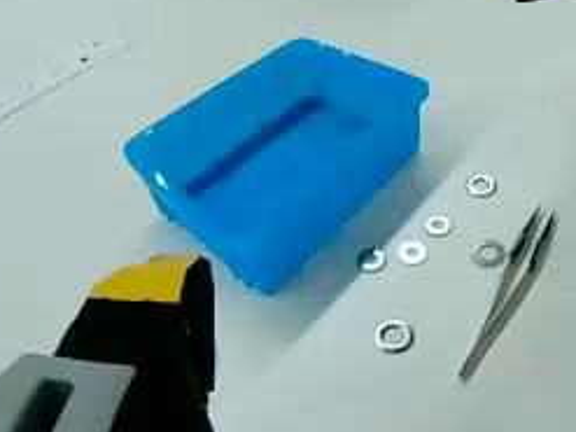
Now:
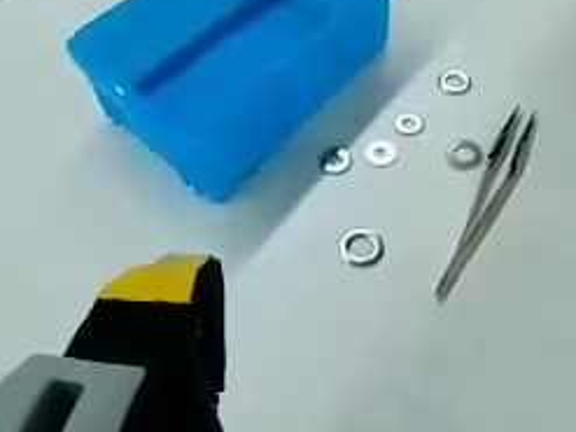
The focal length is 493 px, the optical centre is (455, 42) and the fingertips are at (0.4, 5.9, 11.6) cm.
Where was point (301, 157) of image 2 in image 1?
[341, 256]
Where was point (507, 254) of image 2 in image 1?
[529, 339]
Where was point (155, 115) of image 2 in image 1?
[206, 215]
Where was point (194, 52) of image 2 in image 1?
[241, 156]
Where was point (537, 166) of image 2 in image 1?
[556, 262]
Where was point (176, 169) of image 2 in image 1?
[227, 264]
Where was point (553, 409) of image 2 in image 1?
out of view
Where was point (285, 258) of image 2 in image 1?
[325, 345]
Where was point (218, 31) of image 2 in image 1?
[262, 137]
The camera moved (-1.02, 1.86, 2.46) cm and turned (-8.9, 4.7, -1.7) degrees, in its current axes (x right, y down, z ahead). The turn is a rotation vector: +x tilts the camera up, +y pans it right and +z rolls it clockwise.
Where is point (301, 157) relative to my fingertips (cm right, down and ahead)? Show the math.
Same point in image 1: (341, 256)
Lens distortion: too large to triangulate
Estimated depth ≈ 23.5 cm
Right of the camera ≈ -7.7 cm
Down from the camera ≈ 5.8 cm
Offset = (right, down, depth) − fingertips = (-7.7, 5.8, 23.5) − (0.4, 5.9, 11.6) = (-8.1, -0.1, 11.9) cm
Between the fingers? no
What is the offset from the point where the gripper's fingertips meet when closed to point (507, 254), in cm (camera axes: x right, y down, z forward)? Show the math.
Same point in image 1: (529, 339)
Lens distortion: too large to triangulate
Estimated depth ≈ 20.5 cm
Right of the camera ≈ 2.3 cm
Down from the camera ≈ 9.5 cm
Offset = (right, down, depth) − fingertips = (2.3, 9.5, 20.5) − (0.4, 5.9, 11.6) = (1.9, 3.6, 8.9) cm
Between the fingers? no
